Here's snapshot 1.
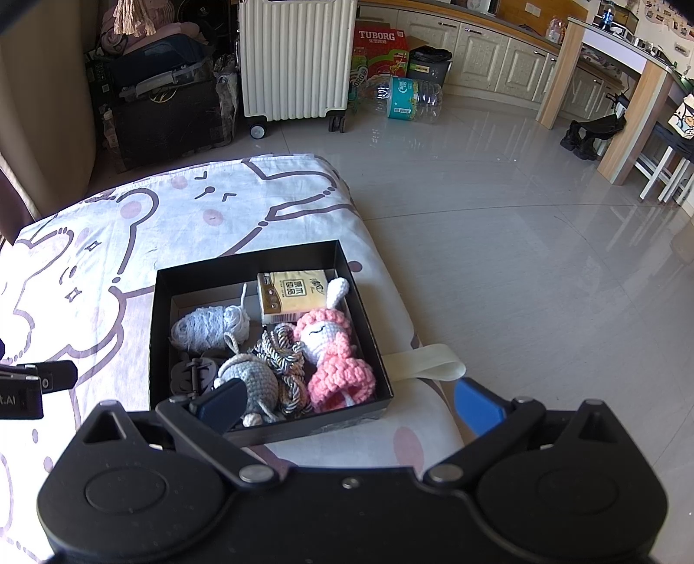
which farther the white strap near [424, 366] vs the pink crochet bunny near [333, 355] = the white strap
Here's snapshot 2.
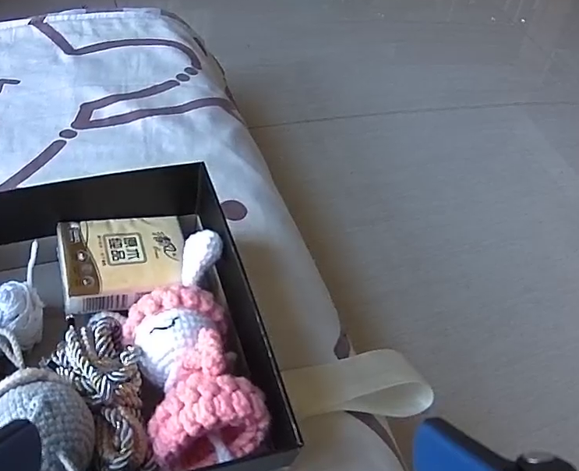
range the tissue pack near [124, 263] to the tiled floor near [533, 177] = 65.1 centimeters
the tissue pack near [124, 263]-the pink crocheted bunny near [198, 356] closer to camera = the pink crocheted bunny
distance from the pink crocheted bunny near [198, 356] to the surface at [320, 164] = 47.6 centimeters
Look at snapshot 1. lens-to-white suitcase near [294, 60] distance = 76.3 centimeters
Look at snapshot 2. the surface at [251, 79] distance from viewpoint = 80.3 centimeters
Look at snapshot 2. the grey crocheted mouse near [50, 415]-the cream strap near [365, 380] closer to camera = the grey crocheted mouse
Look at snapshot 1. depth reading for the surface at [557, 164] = 111.7 centimeters
